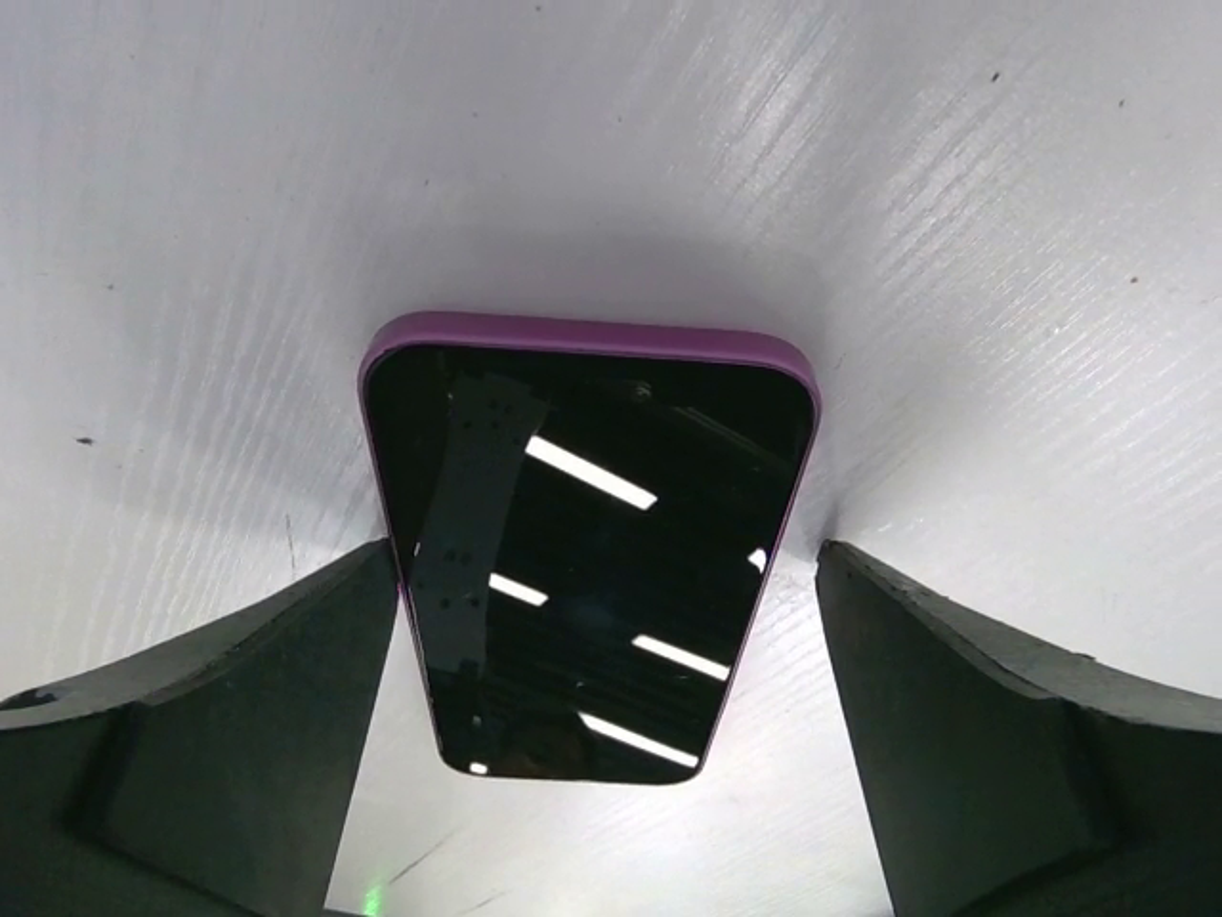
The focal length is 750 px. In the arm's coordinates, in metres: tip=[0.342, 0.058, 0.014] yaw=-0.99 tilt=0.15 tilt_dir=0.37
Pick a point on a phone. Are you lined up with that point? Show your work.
Phone: at (587, 478)
Going straight down, the gripper lands at: (606, 556)
Offset right in the picture ≈ -0.003 m
Offset up in the picture ≈ 0.028 m
Picture right, in the arm's axes = (cos(yaw), sin(yaw)) = (cos(-0.99), sin(-0.99)) = (0.549, -0.836)
Picture up, in the arm's axes = (-sin(yaw), cos(yaw)) = (0.836, 0.549)
Move = offset right × picture right + offset up × picture up = -0.003 × (0.549, -0.836) + 0.028 × (0.836, 0.549) = (0.022, 0.018) m
Target = tip + move = (0.342, 0.058) + (0.022, 0.018) = (0.364, 0.076) m
Length of the move = √(0.022² + 0.018²) = 0.028 m
Lined up (within 0.02 m)? 0.028 ≥ 0.02, so no
